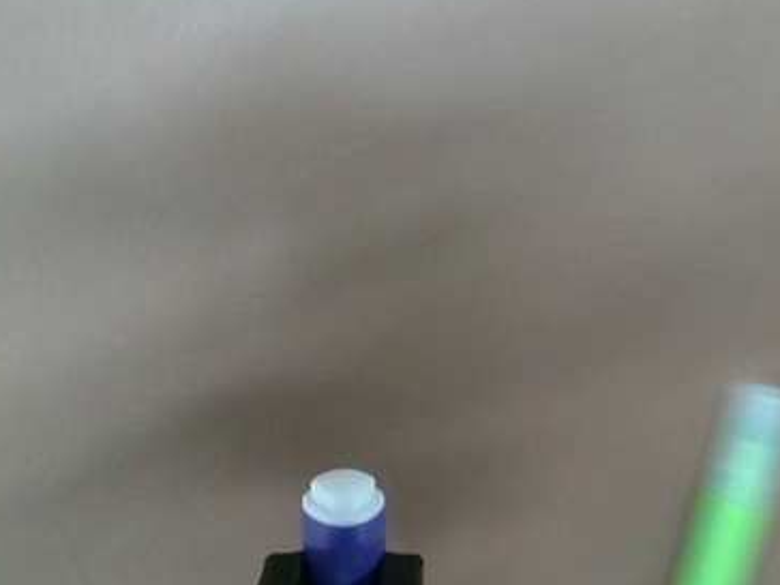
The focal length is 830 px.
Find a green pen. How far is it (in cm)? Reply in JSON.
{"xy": [763, 418], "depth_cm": 23.6}
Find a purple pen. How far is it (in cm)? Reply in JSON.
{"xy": [346, 504], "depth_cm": 14.6}
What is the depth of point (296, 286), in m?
0.217
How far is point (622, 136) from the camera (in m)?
0.213
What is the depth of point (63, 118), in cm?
19.9
